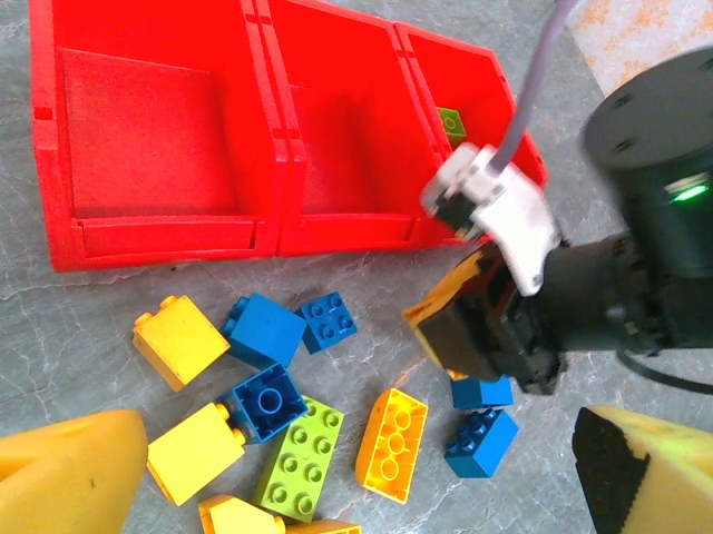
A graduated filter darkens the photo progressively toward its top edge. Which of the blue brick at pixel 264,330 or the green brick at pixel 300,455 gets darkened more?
the blue brick
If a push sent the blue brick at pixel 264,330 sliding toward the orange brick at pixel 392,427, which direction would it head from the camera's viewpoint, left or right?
right
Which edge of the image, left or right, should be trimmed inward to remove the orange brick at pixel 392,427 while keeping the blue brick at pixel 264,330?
right
